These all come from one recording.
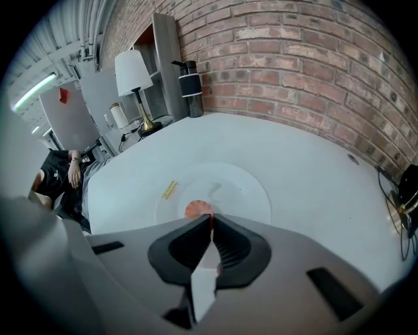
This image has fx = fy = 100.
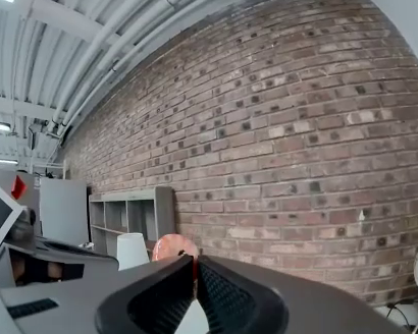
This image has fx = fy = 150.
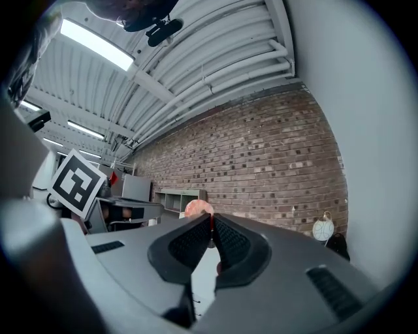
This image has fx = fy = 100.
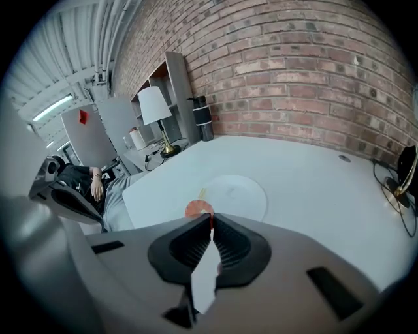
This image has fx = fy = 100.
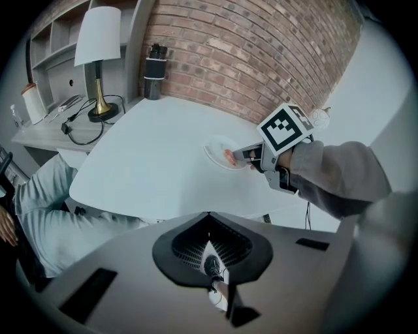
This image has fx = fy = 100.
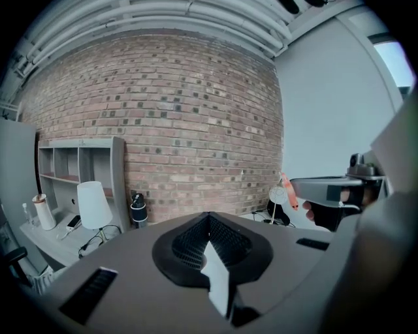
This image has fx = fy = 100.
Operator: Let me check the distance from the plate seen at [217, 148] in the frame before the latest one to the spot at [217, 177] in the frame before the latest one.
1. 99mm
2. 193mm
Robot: 1
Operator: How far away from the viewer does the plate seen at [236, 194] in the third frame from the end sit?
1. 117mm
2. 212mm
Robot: 2
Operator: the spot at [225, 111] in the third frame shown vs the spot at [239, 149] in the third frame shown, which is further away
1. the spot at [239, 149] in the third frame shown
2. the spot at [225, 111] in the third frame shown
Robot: 2
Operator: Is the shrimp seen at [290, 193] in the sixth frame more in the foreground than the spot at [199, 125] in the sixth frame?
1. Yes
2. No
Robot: 1
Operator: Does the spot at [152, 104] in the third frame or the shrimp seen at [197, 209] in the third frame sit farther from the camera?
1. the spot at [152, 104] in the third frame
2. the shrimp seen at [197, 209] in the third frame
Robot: 1
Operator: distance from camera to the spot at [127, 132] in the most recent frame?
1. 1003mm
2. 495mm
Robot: 2
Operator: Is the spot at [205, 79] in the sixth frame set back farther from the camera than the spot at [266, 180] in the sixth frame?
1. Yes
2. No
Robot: 2
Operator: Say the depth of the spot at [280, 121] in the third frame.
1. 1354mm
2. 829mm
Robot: 2
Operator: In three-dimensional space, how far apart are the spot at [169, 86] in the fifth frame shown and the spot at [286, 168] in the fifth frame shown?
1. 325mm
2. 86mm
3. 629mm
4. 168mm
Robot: 3
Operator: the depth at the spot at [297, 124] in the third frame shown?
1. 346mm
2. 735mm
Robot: 2
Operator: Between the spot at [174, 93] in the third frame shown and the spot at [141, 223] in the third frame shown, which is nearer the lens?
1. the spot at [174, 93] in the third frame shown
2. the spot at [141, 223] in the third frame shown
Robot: 2
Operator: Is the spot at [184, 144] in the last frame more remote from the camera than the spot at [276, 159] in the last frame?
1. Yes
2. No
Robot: 2
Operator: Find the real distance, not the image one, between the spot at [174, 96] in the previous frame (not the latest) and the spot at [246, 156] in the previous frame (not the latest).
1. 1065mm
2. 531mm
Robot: 2
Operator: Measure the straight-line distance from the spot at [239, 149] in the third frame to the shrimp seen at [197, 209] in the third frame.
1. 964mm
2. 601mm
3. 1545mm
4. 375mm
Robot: 1
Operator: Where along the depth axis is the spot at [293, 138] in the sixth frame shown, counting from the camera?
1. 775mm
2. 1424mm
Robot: 1
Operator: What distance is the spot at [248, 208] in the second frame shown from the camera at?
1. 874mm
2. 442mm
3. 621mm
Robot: 3
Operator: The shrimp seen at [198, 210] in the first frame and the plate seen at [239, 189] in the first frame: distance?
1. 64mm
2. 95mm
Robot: 1
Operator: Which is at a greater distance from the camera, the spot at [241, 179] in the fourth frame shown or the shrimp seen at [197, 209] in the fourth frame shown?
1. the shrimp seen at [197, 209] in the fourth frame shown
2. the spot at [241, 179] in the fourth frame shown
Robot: 2
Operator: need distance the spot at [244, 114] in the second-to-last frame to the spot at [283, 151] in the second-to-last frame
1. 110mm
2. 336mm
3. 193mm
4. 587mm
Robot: 4
